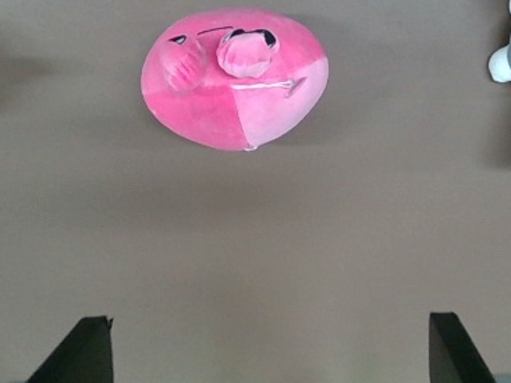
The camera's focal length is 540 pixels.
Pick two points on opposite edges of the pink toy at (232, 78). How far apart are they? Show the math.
Real span ≈ 14.4 cm
Endpoints: (210, 146), (256, 10)
Span in the image = √((256 − 210)² + (146 − 10)²) = 144 px
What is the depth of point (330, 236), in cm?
67.8
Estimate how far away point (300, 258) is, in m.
0.685
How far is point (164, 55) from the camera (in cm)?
44.2
